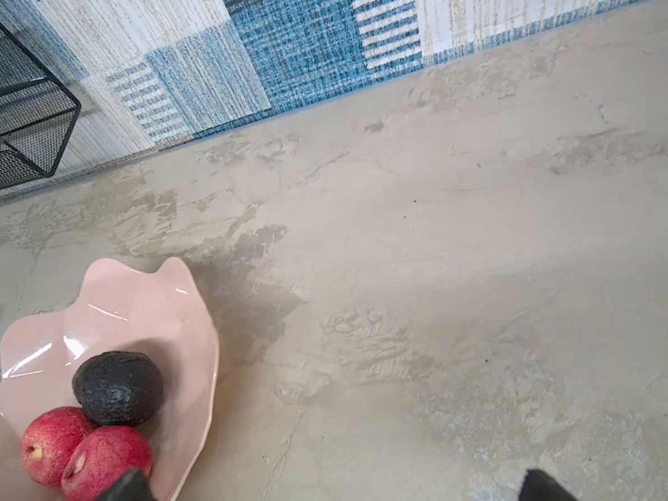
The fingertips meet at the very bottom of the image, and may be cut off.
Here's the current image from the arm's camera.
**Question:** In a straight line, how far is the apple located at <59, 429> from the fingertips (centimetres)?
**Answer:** approx. 29 cm

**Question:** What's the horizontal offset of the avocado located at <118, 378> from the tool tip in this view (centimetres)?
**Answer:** 16 cm to the left

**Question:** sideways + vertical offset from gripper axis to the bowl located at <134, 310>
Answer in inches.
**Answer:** 7 in to the left / 4 in down

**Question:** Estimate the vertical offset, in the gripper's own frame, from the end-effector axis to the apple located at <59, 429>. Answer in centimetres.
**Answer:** 13 cm down

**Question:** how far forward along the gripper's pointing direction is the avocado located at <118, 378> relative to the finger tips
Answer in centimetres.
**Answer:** approx. 17 cm

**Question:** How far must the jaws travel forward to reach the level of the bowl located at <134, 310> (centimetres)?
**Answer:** approx. 25 cm

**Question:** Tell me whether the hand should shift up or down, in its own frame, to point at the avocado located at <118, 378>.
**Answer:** down

